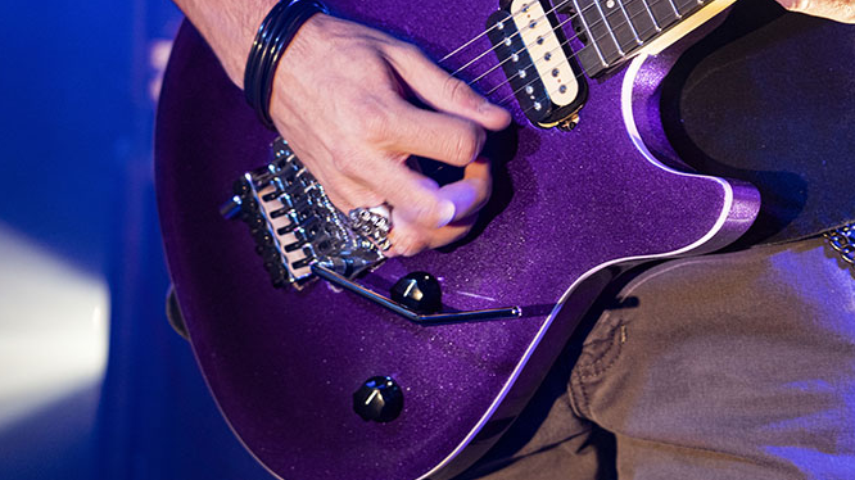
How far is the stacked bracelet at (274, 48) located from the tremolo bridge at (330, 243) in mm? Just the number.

112

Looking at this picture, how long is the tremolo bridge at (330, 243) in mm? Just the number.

175

